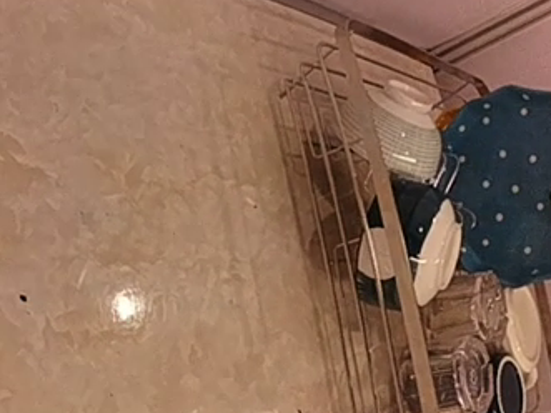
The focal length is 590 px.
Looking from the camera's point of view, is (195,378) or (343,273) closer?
(195,378)

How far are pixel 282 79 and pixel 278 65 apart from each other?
15 millimetres

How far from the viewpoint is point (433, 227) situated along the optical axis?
449 mm

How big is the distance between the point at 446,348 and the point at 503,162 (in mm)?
205

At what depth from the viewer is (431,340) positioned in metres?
0.474

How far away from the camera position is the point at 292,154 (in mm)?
548

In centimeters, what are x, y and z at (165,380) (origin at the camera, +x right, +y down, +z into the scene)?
(-7.2, 11.7, 37.7)

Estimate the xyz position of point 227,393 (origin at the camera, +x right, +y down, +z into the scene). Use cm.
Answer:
(-3.3, 13.5, 41.0)

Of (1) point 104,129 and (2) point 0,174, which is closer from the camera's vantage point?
(2) point 0,174

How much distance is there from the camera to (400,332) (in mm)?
577

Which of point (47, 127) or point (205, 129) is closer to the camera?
point (47, 127)

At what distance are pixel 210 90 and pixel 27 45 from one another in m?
0.168

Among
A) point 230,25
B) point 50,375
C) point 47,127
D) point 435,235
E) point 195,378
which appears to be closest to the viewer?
point 50,375

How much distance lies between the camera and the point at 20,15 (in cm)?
37.7

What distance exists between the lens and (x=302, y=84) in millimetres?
588

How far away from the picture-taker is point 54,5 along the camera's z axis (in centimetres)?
40.1

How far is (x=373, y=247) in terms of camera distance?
1.472ft

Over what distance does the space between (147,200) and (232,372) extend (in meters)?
0.140

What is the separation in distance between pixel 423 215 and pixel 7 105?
0.313 meters

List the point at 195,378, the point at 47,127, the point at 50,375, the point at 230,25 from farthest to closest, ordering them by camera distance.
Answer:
the point at 230,25 → the point at 195,378 → the point at 47,127 → the point at 50,375

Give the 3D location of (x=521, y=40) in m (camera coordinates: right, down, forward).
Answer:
(0.390, -0.254, 0.844)

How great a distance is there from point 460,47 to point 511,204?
0.429 metres

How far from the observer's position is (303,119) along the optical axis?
1.902ft
